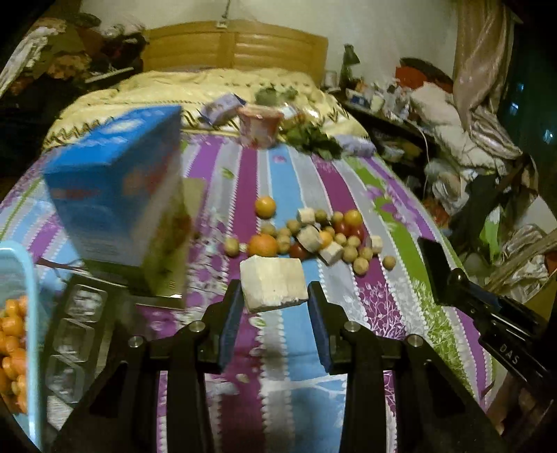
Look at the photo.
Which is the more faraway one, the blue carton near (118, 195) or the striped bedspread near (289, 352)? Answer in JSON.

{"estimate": "striped bedspread"}

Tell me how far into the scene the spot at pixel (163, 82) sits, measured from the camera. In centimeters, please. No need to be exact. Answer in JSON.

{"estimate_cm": 83}

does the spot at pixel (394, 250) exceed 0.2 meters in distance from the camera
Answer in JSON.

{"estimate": true}

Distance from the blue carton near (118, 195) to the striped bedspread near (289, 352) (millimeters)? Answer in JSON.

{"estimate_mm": 229}

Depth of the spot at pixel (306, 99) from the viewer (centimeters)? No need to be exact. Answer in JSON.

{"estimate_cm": 75}

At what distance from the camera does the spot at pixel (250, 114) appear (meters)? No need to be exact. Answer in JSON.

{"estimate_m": 0.51}

